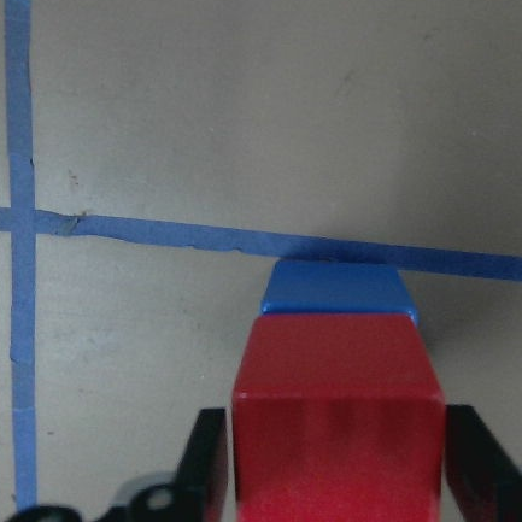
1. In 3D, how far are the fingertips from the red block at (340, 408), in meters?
approximately 0.034 m
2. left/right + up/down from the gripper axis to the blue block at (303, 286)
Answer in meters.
left 0.008 m and up 0.035 m
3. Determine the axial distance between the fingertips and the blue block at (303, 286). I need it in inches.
approximately 1.5 in
